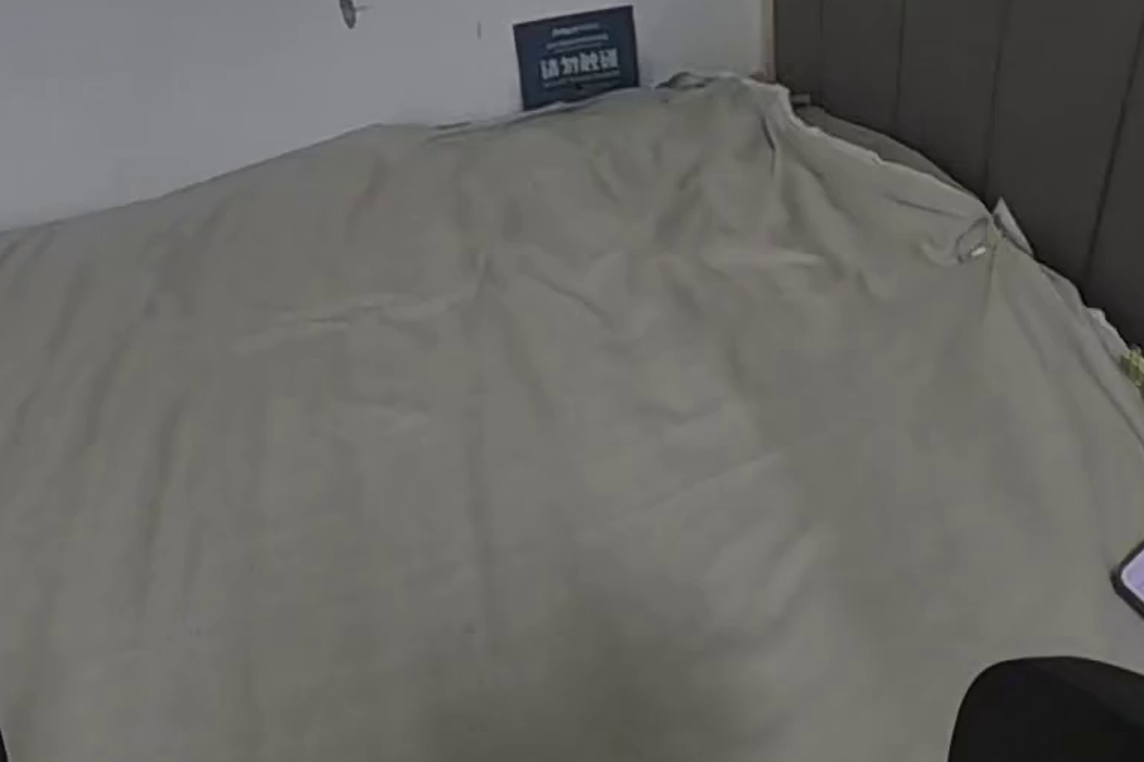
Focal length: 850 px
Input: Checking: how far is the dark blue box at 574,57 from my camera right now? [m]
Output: Approx. 1.198 m.
